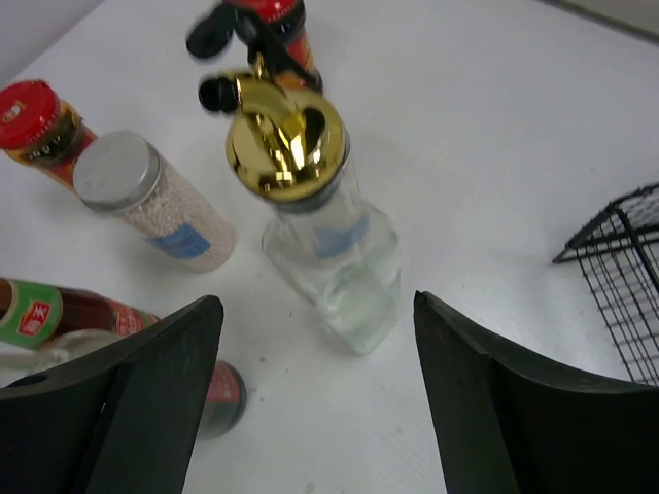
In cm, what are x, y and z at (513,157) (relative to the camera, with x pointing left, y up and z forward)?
(-17.4, 8.8, 38.7)

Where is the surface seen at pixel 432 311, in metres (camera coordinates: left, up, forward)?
(-0.031, -0.019, 0.123)

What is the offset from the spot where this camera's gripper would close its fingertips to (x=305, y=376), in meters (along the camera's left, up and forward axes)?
(0.017, -0.088, 0.196)

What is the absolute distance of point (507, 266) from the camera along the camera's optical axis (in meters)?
0.352

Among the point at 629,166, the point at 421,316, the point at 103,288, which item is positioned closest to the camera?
the point at 421,316

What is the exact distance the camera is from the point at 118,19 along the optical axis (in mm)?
550

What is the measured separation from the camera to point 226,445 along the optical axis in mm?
335

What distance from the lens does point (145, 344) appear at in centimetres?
9.5

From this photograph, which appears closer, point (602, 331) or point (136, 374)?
point (136, 374)

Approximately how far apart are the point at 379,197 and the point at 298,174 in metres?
0.289

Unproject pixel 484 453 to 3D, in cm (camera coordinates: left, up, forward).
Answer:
(-3.1, -4.2, 8.3)

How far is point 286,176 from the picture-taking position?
0.112 metres

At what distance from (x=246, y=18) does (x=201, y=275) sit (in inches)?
13.33

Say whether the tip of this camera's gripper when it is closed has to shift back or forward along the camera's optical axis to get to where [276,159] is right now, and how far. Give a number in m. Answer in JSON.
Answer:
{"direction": "back", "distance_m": 0.039}

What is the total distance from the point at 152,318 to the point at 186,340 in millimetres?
278

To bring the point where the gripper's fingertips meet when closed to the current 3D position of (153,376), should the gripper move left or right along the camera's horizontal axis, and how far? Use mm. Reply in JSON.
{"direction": "left", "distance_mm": 36}

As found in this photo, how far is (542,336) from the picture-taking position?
1.075 feet

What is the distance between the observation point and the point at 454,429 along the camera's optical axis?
0.337ft

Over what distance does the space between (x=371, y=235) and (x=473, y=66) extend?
1.131 ft

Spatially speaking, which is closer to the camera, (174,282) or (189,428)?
(189,428)

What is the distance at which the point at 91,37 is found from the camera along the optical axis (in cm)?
54.5

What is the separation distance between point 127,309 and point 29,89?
0.198 metres

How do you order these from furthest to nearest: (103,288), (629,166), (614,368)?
(103,288)
(629,166)
(614,368)

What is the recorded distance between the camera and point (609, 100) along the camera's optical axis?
393 mm

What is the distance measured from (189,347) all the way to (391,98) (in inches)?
15.09

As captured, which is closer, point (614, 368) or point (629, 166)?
point (614, 368)

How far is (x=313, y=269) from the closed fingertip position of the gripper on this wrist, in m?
0.028
